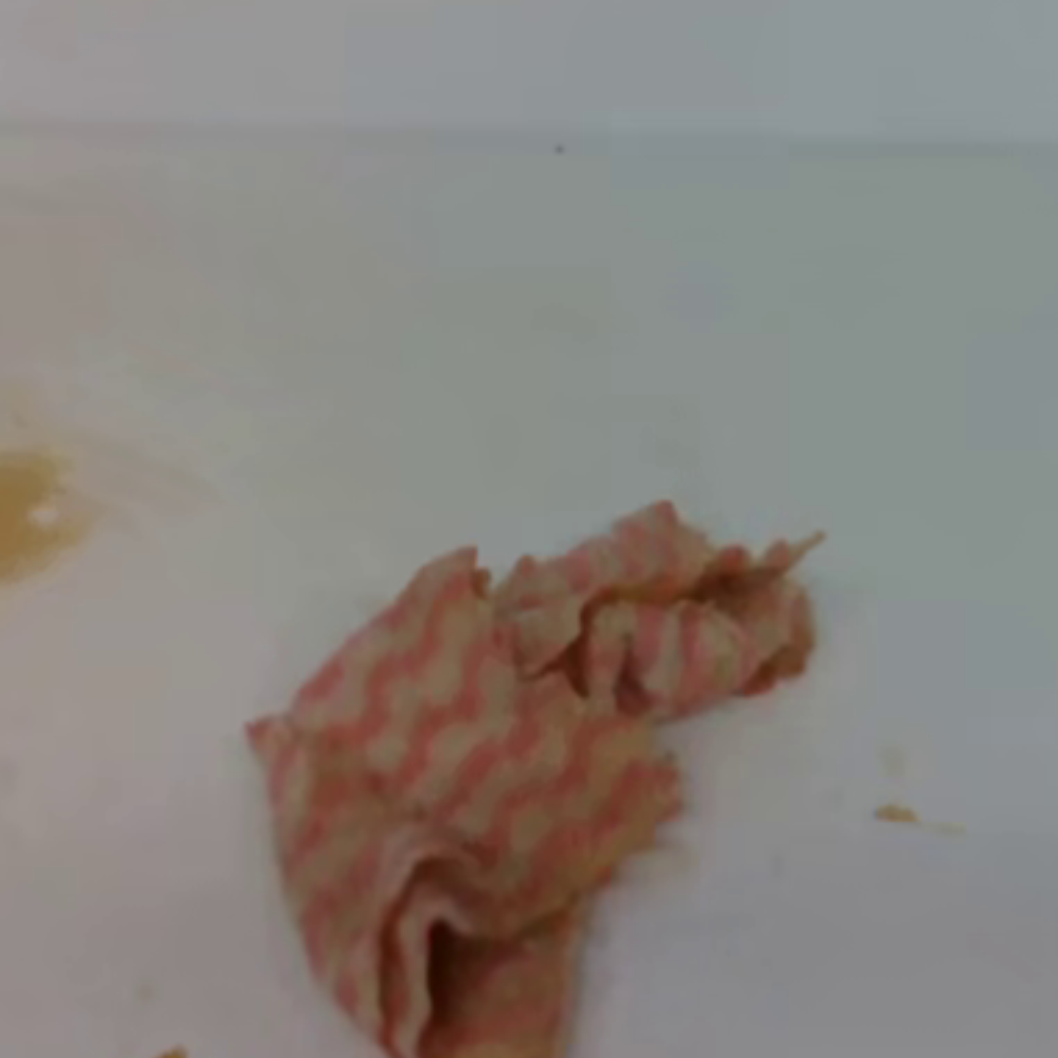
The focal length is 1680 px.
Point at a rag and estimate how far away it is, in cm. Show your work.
Location: (498, 784)
Edges: (345, 644), (658, 836)
Size in the image = sqrt((658 - 345)^2 + (836 - 644)^2) = 367 px
Real size: about 8.0 cm
Distance from the camera = focal length * real size / size in the image = 1680 * 8.0 / 367 = 36.6 cm
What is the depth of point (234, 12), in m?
0.627
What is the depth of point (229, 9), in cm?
62.6
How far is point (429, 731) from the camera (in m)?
0.351
